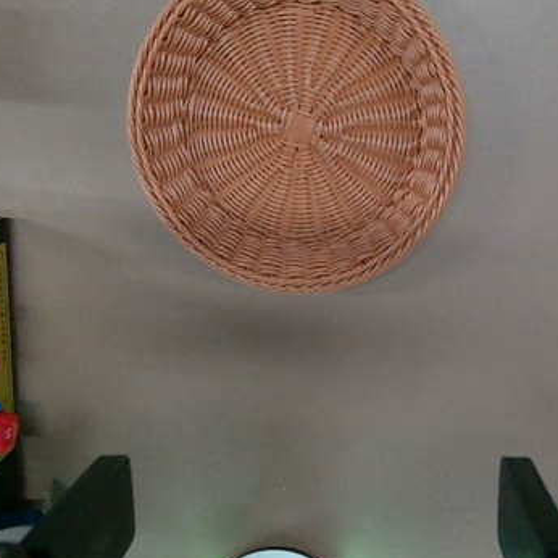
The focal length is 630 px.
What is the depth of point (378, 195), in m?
0.597
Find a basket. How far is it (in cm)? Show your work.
Location: (300, 113)
Opposite edges: (129, 119), (463, 119)
Size in pixels = 463 - 129 = 334 px
True size ≈ 28.7 cm
Distance from the camera = focal length × true size / size in pixels = 630 × 28.7 / 334 = 54.1 cm
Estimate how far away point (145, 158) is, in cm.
55.2
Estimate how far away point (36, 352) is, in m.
0.661
